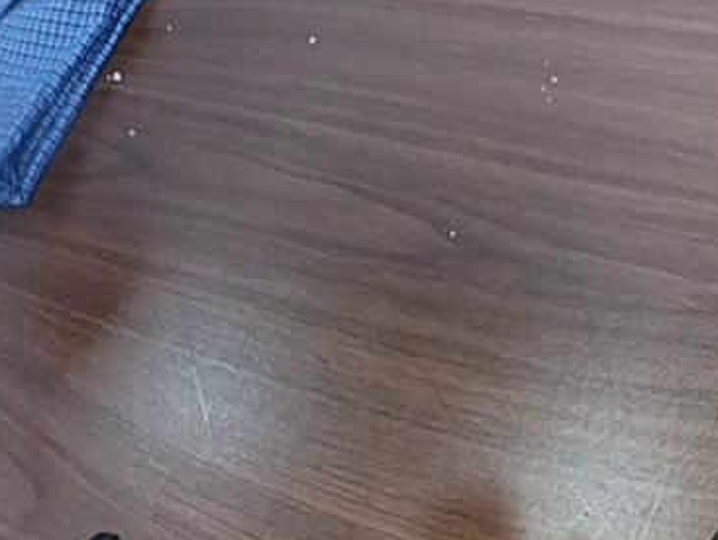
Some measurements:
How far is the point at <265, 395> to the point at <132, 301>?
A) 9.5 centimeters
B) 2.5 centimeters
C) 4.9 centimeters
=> A)
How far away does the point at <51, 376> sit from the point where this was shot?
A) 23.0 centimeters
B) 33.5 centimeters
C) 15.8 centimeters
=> B)
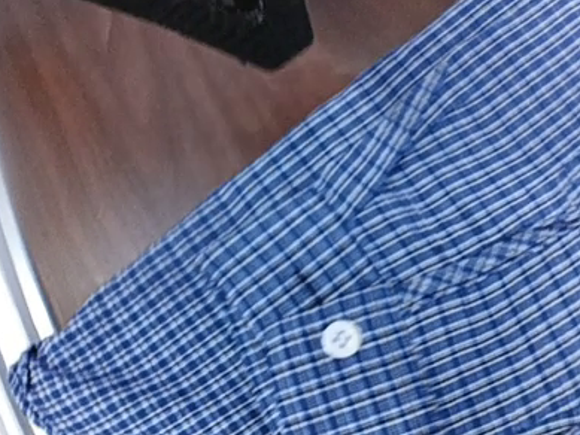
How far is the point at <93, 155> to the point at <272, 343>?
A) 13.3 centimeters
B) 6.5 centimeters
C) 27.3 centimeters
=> A)
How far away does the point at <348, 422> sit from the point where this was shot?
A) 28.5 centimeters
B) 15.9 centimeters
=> B)
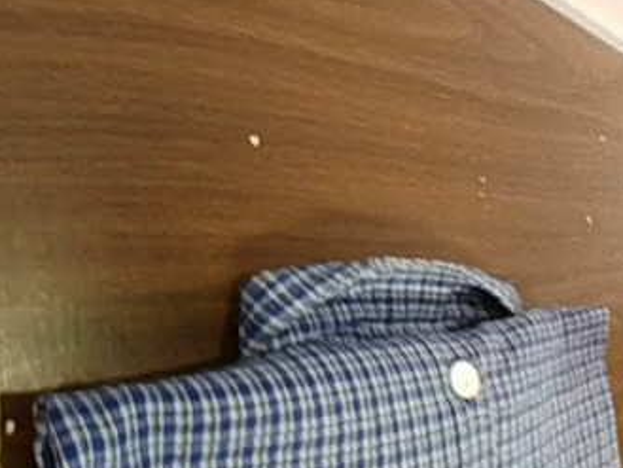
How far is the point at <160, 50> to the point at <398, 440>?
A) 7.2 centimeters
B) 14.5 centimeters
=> B)
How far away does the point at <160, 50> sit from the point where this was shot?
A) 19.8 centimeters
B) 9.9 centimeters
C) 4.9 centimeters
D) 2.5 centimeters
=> A)
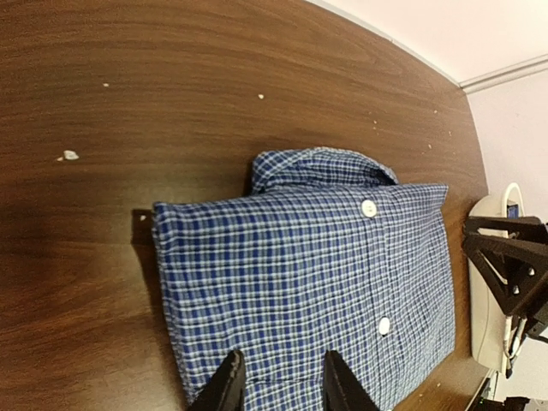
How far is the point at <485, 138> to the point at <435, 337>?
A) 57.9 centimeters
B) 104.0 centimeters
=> A)
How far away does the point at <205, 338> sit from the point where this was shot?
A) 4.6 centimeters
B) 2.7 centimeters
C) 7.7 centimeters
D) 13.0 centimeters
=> D)
